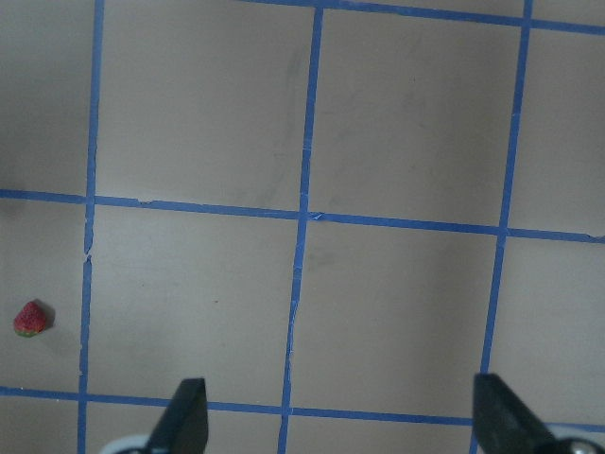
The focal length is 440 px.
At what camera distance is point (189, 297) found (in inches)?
20.38

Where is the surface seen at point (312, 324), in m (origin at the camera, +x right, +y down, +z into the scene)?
(0.010, 0.115, 0.525)

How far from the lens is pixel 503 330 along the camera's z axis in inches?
20.95

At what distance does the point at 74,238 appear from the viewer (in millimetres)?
506

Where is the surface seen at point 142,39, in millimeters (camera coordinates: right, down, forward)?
(-179, -209, 485)

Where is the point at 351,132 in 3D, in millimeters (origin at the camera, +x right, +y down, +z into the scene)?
(54, -109, 502)

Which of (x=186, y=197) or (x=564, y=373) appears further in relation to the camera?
(x=564, y=373)

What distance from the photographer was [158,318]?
0.519 meters

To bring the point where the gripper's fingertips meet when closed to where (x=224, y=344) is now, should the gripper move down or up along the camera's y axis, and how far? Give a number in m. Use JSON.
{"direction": "down", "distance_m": 0.081}

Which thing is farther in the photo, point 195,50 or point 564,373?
point 564,373

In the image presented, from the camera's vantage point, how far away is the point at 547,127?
506mm

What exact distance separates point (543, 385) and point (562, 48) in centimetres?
40.1

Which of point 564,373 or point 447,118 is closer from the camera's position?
point 447,118

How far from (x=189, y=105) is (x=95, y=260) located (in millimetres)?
210

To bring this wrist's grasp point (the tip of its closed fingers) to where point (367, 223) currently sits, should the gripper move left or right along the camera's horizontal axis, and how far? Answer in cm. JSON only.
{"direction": "right", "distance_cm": 6.2}

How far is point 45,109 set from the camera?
490mm

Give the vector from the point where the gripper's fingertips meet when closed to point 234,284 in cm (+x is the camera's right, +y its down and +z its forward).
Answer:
(-9.3, 0.8, 35.7)

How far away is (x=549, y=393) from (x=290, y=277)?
354 mm

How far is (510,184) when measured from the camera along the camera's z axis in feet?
1.683

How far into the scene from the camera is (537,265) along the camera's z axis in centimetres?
52.4

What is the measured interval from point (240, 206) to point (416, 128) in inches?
8.71

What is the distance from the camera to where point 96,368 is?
0.524m

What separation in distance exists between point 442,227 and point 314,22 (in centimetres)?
27.6

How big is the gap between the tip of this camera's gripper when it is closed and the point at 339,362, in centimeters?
38.7

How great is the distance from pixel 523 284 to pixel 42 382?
589mm
